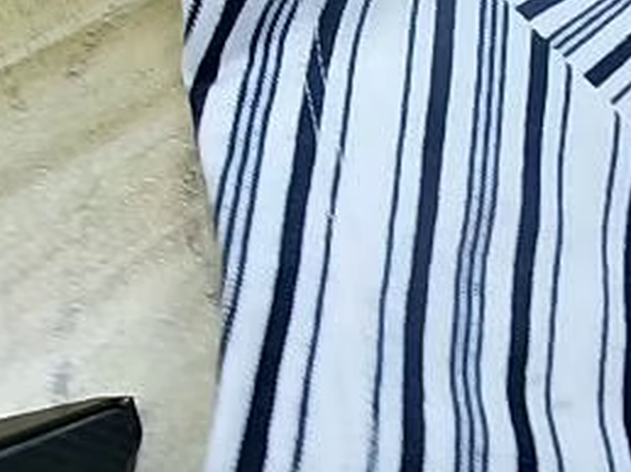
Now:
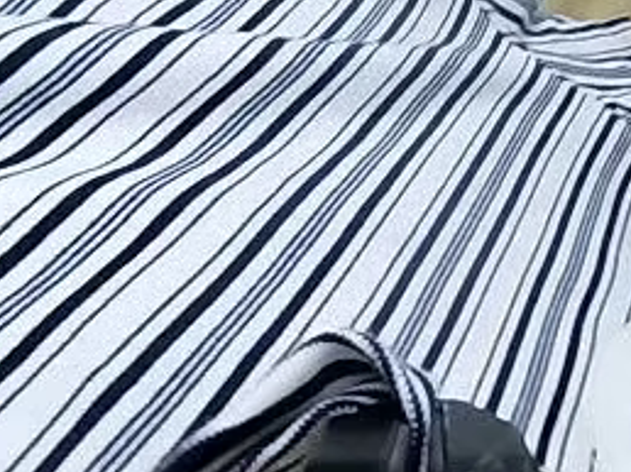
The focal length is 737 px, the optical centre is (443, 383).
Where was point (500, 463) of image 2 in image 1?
on the gripper
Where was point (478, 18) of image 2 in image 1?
out of view
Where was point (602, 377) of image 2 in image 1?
out of view
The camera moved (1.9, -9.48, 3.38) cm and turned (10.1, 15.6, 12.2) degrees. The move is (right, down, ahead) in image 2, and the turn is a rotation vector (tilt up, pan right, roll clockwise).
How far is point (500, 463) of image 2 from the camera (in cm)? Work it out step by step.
Match in image 1: it moves with the camera, so can't triangulate
Depth by eye ~ 7.7 cm
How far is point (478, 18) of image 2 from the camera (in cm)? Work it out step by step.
Match in image 1: out of view, so can't triangulate
Depth by eye ~ 29.4 cm
